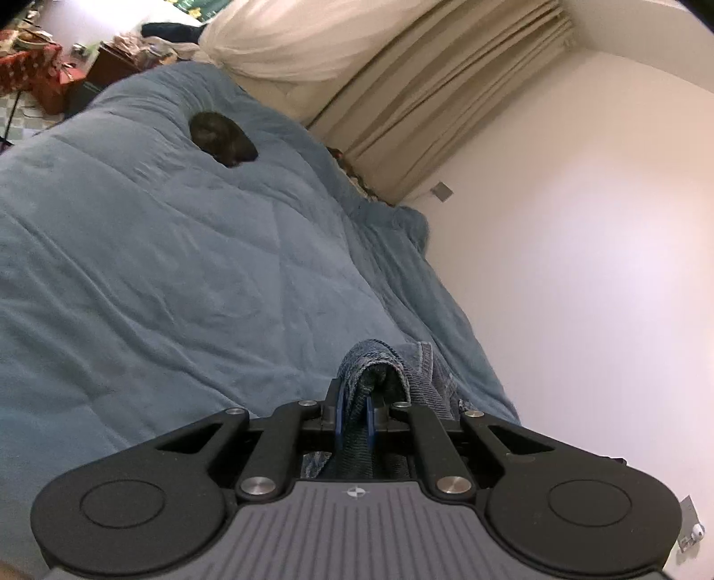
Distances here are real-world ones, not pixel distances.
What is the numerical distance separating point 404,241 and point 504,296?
52.8cm

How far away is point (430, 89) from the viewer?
4.736 ft

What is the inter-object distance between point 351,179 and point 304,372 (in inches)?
56.50

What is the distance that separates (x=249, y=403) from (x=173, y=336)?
13.2 cm

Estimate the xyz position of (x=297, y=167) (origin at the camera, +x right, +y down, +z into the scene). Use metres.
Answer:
(-0.223, -0.517, 1.169)

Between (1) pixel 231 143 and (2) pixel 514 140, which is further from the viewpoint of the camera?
(2) pixel 514 140

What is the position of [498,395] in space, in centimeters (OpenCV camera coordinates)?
(47.4, 30.5, 100.8)

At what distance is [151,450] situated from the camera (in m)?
0.063

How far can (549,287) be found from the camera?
3.785ft

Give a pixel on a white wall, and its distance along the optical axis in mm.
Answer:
(580,267), 1075 mm

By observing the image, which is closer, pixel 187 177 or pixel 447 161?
pixel 187 177

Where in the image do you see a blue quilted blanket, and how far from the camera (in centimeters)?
[178, 267], 45.0 centimeters

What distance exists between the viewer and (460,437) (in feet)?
0.277

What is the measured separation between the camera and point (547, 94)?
133.5cm

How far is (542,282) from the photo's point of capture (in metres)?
1.181

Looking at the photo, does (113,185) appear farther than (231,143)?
No

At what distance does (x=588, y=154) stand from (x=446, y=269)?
91.3 centimetres

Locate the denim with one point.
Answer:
(379, 370)

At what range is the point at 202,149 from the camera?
32.67 inches

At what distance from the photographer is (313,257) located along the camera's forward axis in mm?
778
